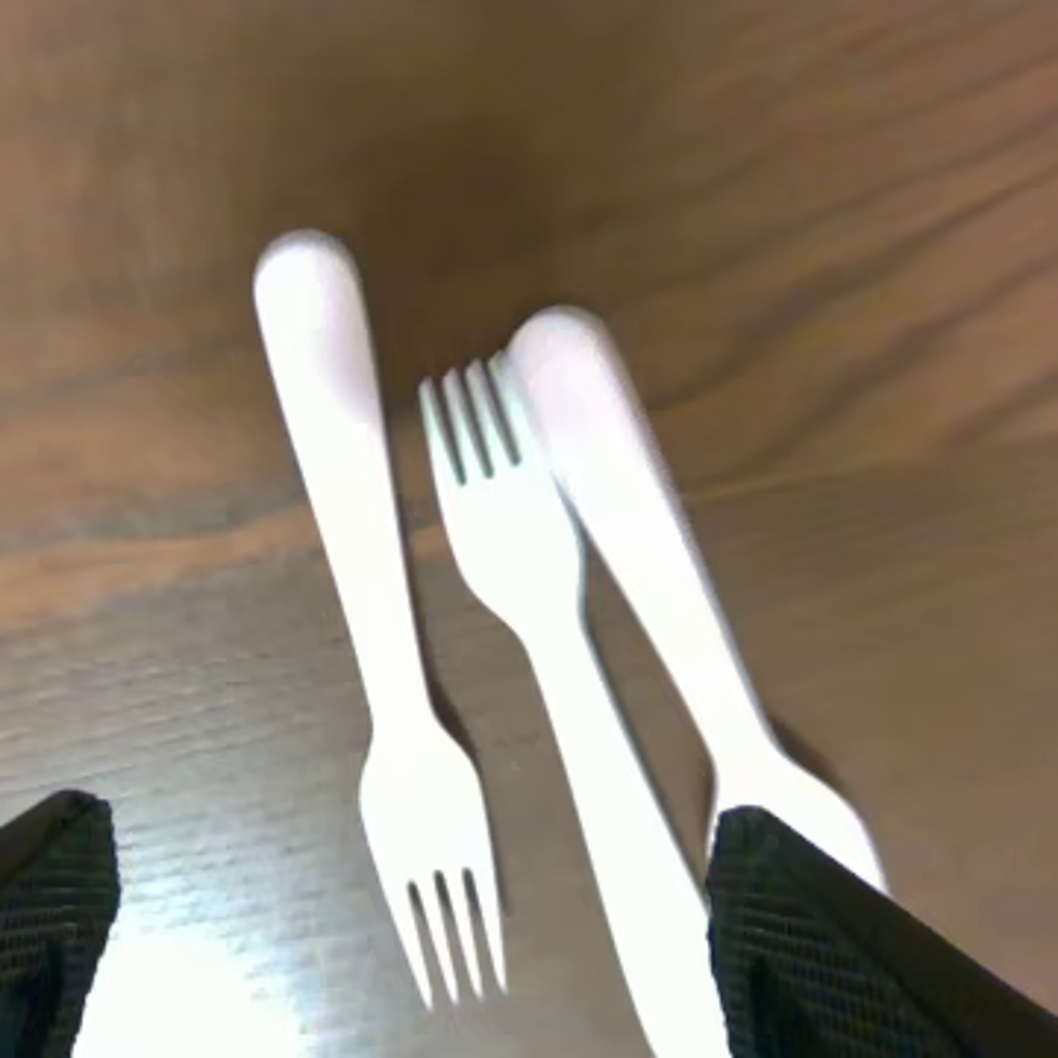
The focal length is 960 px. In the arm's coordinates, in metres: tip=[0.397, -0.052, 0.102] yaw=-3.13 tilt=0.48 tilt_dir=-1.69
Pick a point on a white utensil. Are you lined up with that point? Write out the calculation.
White utensil: pixel (424, 803)
Going straight down, the gripper lands at: (373, 711)
Error right in the image ≈ 0.011 m
Error up in the image ≈ -0.020 m
Image right, in the arm's axes = (cos(yaw), sin(yaw)) = (cos(-3.13), sin(-3.13)) = (-1.000, -0.012)
Image up, in the arm's axes = (-sin(yaw), cos(yaw)) = (0.012, -1.000)
Move = error right * image right + error up * image up = 0.011 * (-1.000, -0.012) + (-0.020) * (0.012, -1.000) = (-0.011, 0.020) m
Target = tip + move = (0.397, -0.052) + (-0.011, 0.020) = (0.386, -0.032) m
Length of the move = sqrt((-0.011)^2 + 0.020^2) = 0.023 m
Lined up (within 0.02 m)? 0.023 >= 0.02, so no
